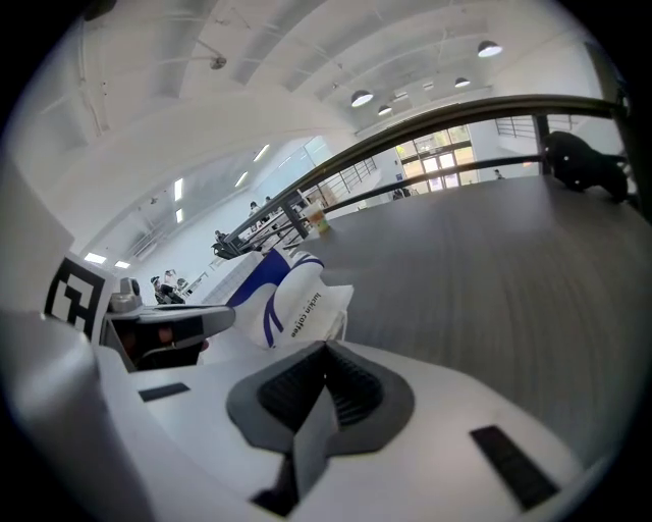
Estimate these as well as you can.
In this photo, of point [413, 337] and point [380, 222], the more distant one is point [380, 222].
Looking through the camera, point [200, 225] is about 4.58 meters away.
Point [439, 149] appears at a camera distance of 4.26 meters.
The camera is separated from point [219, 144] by 1.77 meters.
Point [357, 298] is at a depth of 0.28 meters.
